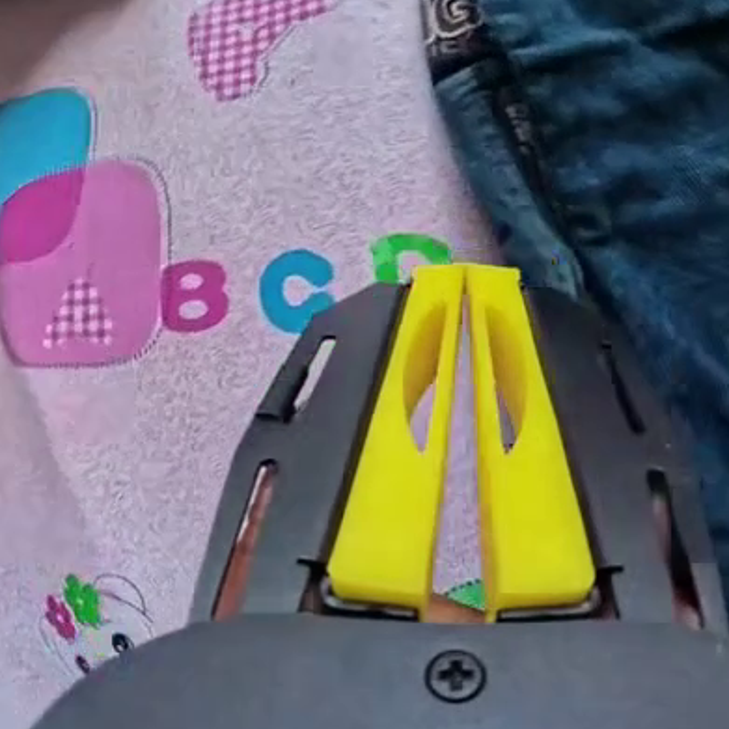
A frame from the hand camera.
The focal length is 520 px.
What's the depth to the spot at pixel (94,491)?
0.354m.

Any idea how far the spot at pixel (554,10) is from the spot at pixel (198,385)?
Roughly 0.327m.

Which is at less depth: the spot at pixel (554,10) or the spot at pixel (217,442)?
It's the spot at pixel (554,10).

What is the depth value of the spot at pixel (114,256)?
About 0.360m.

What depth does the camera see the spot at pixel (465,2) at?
Looks like 0.280m.

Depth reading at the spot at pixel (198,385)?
I'd say 0.345m.

